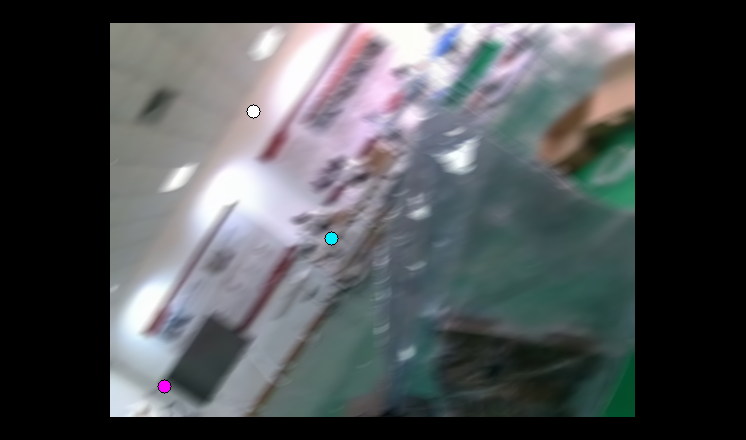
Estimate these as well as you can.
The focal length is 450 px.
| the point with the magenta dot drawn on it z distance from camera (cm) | 786 |
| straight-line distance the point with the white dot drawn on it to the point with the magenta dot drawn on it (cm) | 511 |
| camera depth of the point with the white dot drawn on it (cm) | 797 |
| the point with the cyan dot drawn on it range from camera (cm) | 745 |
